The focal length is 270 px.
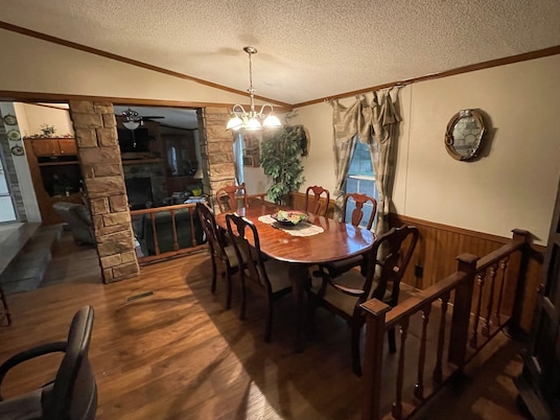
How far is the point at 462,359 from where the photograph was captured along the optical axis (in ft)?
5.95

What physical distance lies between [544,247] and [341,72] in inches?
88.2

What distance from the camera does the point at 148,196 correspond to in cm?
723

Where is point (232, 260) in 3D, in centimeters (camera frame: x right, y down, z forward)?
(-46, 49, 266)

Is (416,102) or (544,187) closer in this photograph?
(544,187)

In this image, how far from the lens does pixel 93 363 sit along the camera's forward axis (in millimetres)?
2031

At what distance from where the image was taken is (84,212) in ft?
14.2

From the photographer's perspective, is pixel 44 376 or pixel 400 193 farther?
pixel 400 193

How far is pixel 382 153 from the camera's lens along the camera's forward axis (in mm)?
2903

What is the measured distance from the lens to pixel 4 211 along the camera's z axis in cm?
534

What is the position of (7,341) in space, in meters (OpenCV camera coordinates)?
(-2.28, 1.09, 2.30)

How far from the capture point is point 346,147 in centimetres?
343

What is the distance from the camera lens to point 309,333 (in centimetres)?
221

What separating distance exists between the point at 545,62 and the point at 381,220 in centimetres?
175

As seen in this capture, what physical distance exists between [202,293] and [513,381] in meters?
2.60

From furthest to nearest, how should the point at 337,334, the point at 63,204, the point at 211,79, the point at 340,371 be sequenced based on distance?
the point at 63,204, the point at 211,79, the point at 337,334, the point at 340,371

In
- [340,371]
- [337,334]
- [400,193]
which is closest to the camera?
[340,371]

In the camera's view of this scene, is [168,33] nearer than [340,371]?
No

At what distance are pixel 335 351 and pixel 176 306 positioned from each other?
158 centimetres

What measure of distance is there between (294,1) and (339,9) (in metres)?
0.29

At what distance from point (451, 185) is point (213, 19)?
7.93 feet

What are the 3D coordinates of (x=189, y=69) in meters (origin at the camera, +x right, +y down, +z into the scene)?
(-1.04, -1.62, 3.12)

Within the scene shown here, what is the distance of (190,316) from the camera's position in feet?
8.40
